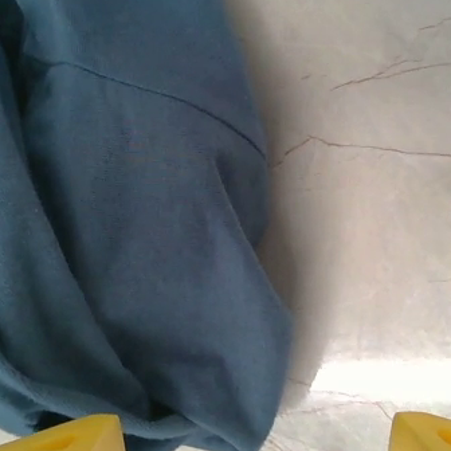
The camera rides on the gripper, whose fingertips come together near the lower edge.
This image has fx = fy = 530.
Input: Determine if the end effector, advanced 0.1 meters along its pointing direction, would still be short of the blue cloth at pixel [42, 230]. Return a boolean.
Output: False
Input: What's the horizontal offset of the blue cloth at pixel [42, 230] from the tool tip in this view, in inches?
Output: Left 2.3 inches.
